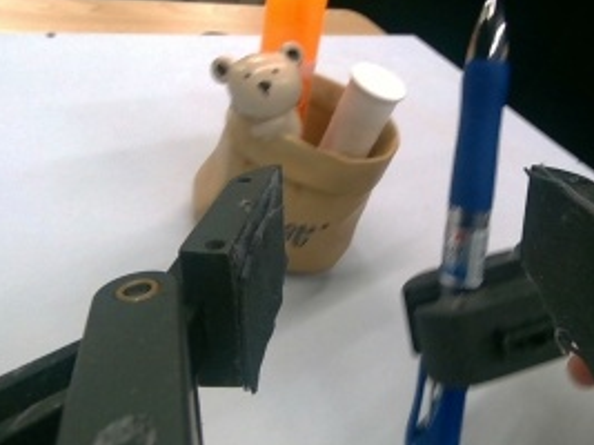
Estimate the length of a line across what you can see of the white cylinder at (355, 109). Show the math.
Physical span ≈ 2.2 cm
Edge pixels: (339, 102), (384, 122)
Span in the image = √((384 - 339)² + (122 - 102)²) = 49 px
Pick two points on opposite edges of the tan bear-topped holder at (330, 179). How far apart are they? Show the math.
Physical span ≈ 6.8 cm
Edge pixels: (226, 129), (363, 203)
Span in the image = √((363 - 226)² + (203 - 129)²) = 156 px
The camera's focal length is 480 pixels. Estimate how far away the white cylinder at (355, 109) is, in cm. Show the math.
Depth = focal length · physical span / span in the image = 480 · 2.2 / 49 = 21.6 cm
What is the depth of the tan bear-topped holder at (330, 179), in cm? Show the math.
Depth = focal length · physical span / span in the image = 480 · 6.8 / 156 = 20.9 cm
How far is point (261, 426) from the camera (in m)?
0.18
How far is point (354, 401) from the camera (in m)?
0.20
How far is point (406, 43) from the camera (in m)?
0.56
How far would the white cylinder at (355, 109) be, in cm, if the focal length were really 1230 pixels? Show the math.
Depth = focal length · physical span / span in the image = 1230 · 2.2 / 49 = 55.2 cm
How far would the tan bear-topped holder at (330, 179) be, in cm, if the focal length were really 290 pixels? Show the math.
Depth = focal length · physical span / span in the image = 290 · 6.8 / 156 = 12.6 cm
